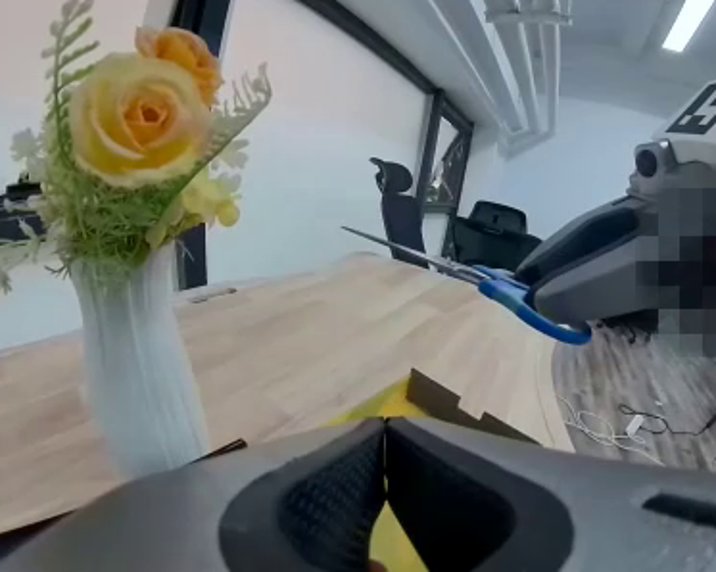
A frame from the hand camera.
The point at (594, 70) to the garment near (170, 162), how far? garment not visible
Quick one: the point at (221, 31) or the point at (544, 283), which is farther out from the camera? the point at (221, 31)
